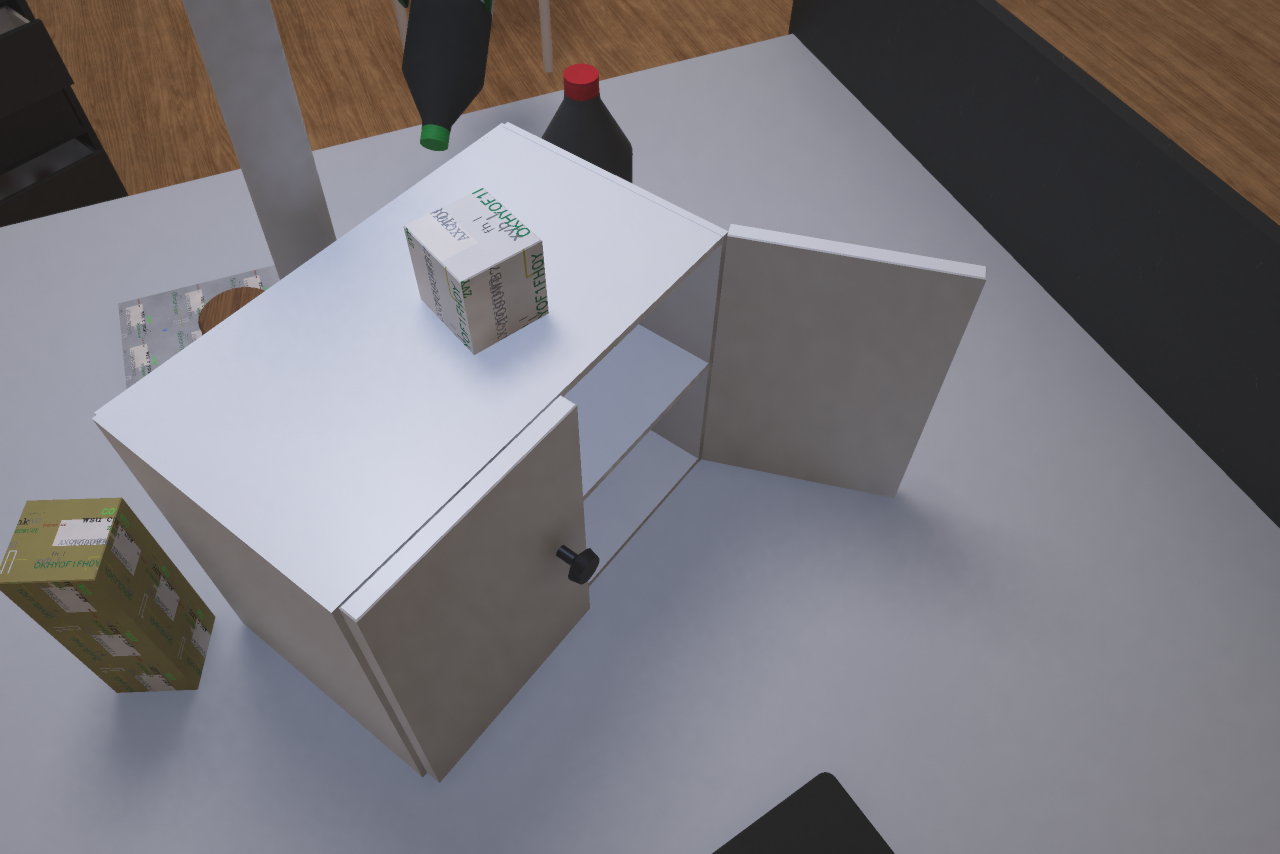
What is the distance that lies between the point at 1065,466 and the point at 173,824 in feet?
2.792

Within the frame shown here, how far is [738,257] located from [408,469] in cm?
30.1

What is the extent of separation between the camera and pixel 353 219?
1.142 meters

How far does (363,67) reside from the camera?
2.676 metres

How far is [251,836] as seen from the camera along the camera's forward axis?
720 mm

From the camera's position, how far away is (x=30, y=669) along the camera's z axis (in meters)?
0.797

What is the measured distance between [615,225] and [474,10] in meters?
0.446

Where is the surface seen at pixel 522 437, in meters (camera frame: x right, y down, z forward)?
(-0.073, 0.007, 0.587)

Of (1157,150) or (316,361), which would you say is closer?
(316,361)

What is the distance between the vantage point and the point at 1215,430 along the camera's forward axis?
0.930 m

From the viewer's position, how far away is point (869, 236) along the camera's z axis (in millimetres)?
1137

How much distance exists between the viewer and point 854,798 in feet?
2.437

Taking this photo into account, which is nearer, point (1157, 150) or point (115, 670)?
point (115, 670)

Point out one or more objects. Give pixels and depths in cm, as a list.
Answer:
- box [478, 269]: 58.0 cm

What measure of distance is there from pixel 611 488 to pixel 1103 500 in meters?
0.476

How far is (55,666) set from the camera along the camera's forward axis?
0.799m

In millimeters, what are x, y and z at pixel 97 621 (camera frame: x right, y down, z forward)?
(-391, 140, 681)

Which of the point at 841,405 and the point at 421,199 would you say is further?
the point at 841,405
